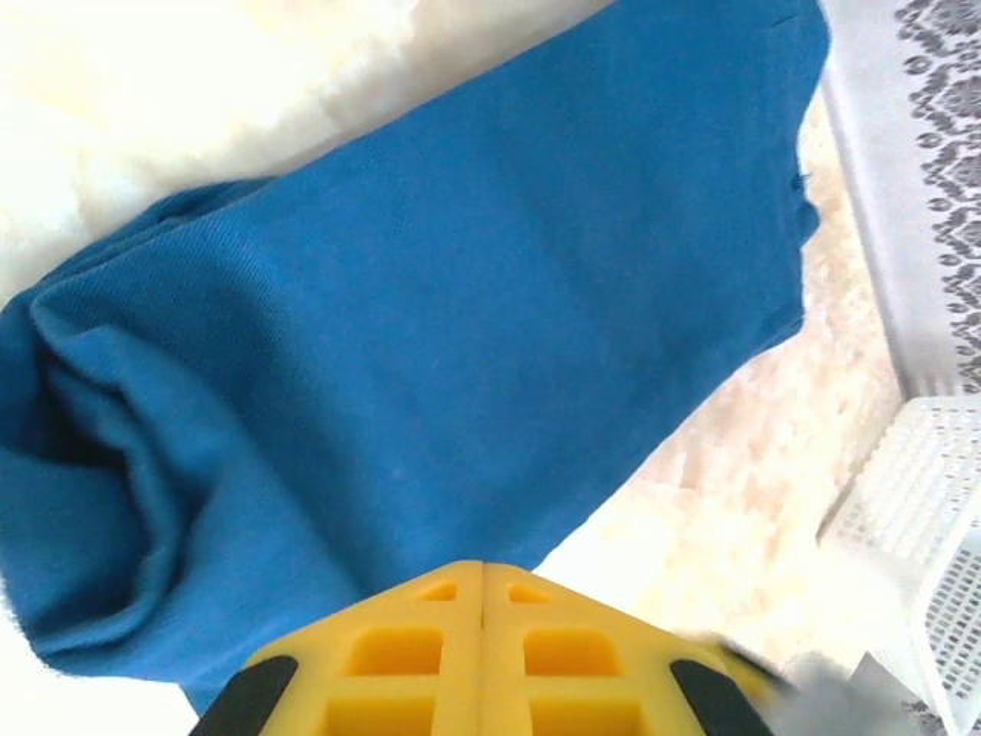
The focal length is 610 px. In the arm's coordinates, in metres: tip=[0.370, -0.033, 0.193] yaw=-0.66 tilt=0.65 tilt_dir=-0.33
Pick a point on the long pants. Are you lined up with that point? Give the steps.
Long pants: pixel (460, 338)
Where the gripper would land if lowered vertically: (230, 377)
Error right in the picture ≈ 0.105 m
Error up in the picture ≈ 0.000 m
Picture right, in the arm's axes = (cos(yaw), sin(yaw)) = (cos(-0.66), sin(-0.66)) = (0.790, -0.613)
Picture up, in the arm's axes = (-sin(yaw), cos(yaw)) = (0.613, 0.790)
Move = error right × picture right + error up × picture up = 0.105 × (0.790, -0.613) + 0.000 × (0.613, 0.790) = (0.083, -0.064) m
Goal = tip + move = (0.370, -0.033) + (0.083, -0.064) = (0.453, -0.097) m
Distance to move = √(0.083² + (-0.064)²) = 0.105 m
Lined up (within 0.02 m)? 0.105 ≥ 0.02, so no
